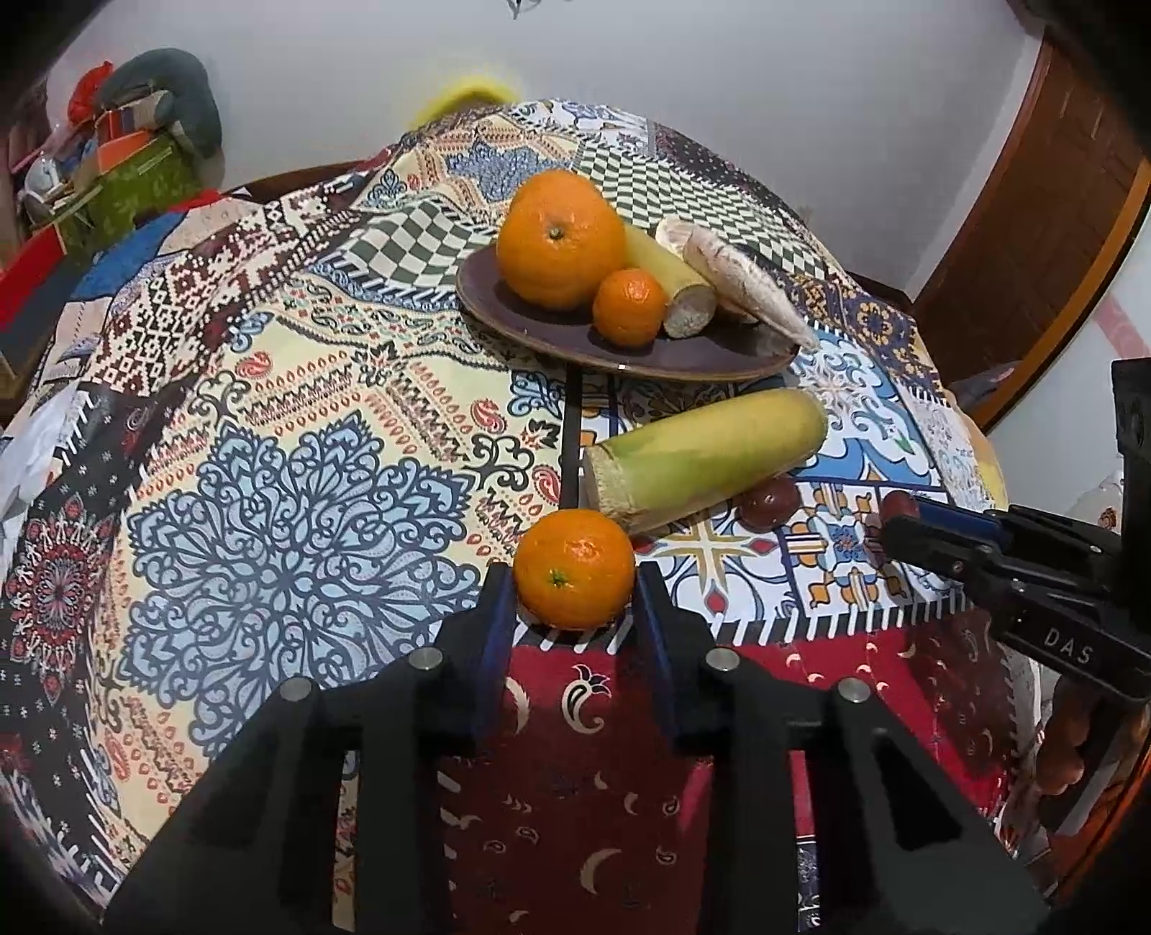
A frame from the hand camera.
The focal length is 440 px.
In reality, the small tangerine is 3 cm wide.
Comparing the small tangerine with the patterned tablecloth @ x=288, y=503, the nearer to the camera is the small tangerine.
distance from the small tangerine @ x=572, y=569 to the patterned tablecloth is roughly 10 cm
